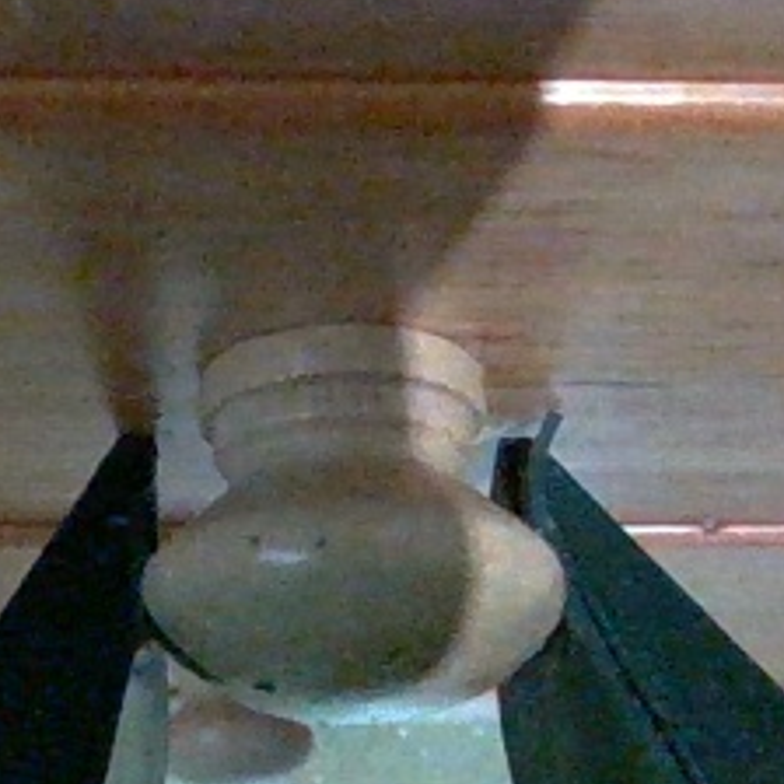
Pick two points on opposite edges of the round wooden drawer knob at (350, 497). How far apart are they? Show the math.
True size ≈ 2.1 cm
Edge pixels: (346, 323), (356, 701)
Apparent size = √((356 - 346)² + (701 - 323)²) = 378 px
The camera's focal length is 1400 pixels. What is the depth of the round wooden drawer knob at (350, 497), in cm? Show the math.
Depth = focal length × true size / apparent size = 1400 × 2.1 / 378 = 7.8 cm
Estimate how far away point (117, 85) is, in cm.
6.3
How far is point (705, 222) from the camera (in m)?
0.073
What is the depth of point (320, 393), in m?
0.082
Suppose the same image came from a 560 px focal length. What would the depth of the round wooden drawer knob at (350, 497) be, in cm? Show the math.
Depth = focal length × true size / apparent size = 560 × 2.1 / 378 = 3.1 cm
